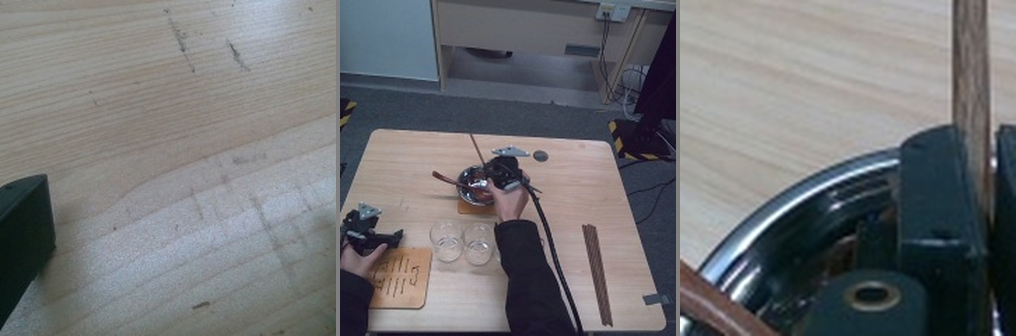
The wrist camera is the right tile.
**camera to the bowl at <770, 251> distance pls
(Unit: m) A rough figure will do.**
0.19 m

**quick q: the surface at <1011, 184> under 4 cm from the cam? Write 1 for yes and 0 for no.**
0

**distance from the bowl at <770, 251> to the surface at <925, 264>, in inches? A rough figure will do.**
5 in

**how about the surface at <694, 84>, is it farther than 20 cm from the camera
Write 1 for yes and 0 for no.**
1

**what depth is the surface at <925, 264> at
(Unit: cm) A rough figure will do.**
8 cm

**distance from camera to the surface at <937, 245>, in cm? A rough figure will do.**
8 cm

